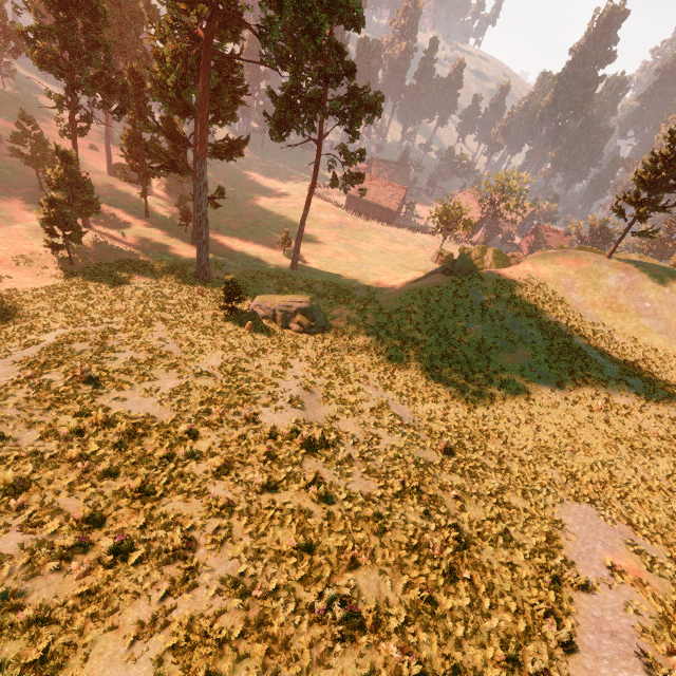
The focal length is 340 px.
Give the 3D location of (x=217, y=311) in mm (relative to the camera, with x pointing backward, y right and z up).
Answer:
(-26734, -9566, 2130)

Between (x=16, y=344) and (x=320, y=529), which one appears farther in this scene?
(x=16, y=344)

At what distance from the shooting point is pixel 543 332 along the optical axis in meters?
27.1

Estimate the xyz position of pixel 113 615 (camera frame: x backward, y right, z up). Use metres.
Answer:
(-6.55, -4.35, -5.37)

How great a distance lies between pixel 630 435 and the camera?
18.4 meters

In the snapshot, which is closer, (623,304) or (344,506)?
(344,506)

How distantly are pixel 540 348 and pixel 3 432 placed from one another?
98.2ft

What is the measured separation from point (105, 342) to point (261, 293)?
17.0 metres

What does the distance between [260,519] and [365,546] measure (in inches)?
114

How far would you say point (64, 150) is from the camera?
28516mm

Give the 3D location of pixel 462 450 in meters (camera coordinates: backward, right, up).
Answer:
(-16.48, 6.05, -5.49)

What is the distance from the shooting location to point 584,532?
1275 cm

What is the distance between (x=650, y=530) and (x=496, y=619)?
989 cm

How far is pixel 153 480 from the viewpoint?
9.84 meters

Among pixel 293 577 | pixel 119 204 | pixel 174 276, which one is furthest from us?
pixel 119 204

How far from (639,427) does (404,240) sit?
5372cm

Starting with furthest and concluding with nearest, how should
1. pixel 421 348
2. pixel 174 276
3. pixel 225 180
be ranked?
pixel 225 180 → pixel 174 276 → pixel 421 348

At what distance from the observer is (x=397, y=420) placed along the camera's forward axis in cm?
1680

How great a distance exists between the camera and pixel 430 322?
29.3 m

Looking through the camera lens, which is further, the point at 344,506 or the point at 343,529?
the point at 344,506

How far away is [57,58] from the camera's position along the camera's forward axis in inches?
1204

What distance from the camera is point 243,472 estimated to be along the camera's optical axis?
10.6m

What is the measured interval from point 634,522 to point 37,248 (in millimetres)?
45192
